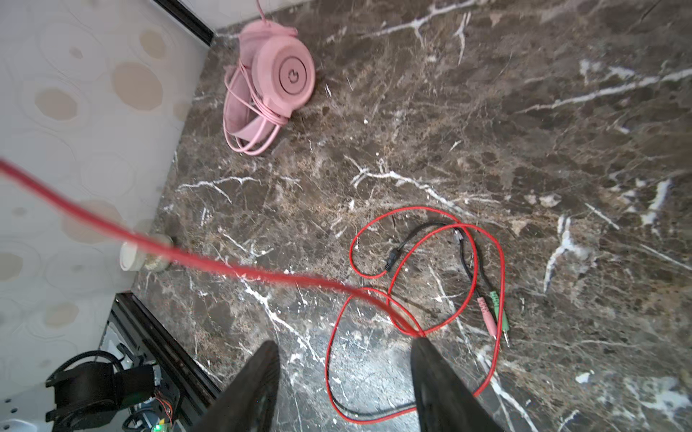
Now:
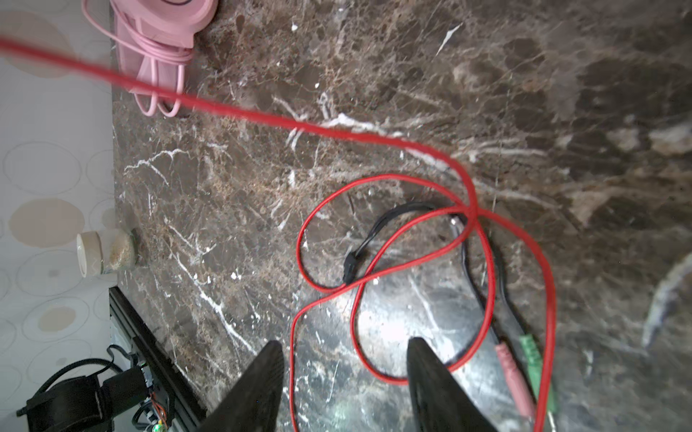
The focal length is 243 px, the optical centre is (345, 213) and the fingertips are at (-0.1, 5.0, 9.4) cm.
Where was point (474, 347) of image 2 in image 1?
[465, 304]
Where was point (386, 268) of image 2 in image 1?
[414, 260]
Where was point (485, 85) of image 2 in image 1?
[472, 168]
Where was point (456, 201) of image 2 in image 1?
[457, 222]
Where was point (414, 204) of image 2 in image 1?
[434, 223]
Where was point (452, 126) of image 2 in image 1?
[456, 185]
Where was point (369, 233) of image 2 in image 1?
[404, 239]
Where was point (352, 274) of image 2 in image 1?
[390, 265]
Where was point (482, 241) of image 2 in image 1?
[470, 243]
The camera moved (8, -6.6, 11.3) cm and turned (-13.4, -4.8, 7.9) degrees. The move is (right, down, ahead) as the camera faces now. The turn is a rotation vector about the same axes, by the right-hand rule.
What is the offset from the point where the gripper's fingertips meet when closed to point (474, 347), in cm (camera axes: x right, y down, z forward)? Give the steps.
Same point in image 1: (465, 304)
Lens distortion: small
Corrected for the turn = (465, 304) rotated by (13.4, 4.8, -7.9) degrees = (492, 228)
Disparity in y = 228 - 347 = -119 px
Pixels from centre = 228 - 213 = 15 px
Depth = (focal length · move down - pixels from centre · move ahead) / disparity = (243 · (-6.6) - 15 · 11.3) / (-119) = (-1603.8 - 169.5) / (-119) = -1773.3 / (-119) = 14.9 cm
Right of the camera ≈ 7.9 cm
Down from the camera ≈ 7.7 cm
Offset = (right, down, depth) - fingertips = (7.9, 7.7, 14.9) - (-0.1, 5.0, 9.4) = (8.0, 2.7, 5.5) cm
Between the fingers? no
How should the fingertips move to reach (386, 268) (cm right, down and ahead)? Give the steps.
Same point in image 1: (414, 260)
Lens distortion: small
Corrected for the turn = (414, 260) rotated by (13.4, 4.8, -7.9) degrees = (438, 192)
Disparity in y = 192 - 268 = -76 px
Pixels from centre = 192 - 213 = -21 px
Depth = (focal length · move down - pixels from centre · move ahead) / disparity = (243 · (-6.6) - (-21) · 11.3) / (-76) = (-1603.8 - (-237.3)) / (-76) = -1366.5 / (-76) = 18.0 cm
Right of the camera ≈ 3.0 cm
Down from the camera ≈ 3.8 cm
Offset = (right, down, depth) - fingertips = (3.0, 3.8, 18.0) - (-0.1, 5.0, 9.4) = (3.1, -1.2, 8.6) cm
Between the fingers? no
